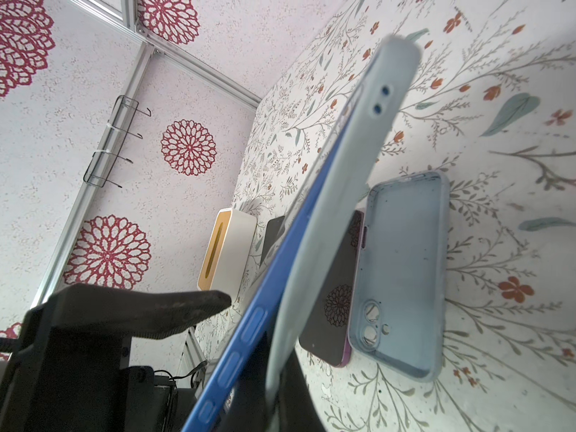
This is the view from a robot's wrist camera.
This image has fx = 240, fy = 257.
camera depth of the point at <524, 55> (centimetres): 18.6
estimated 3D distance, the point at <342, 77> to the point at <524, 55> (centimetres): 24.9
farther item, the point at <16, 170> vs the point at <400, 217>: point at <16, 170>
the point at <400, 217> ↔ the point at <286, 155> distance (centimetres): 30.8
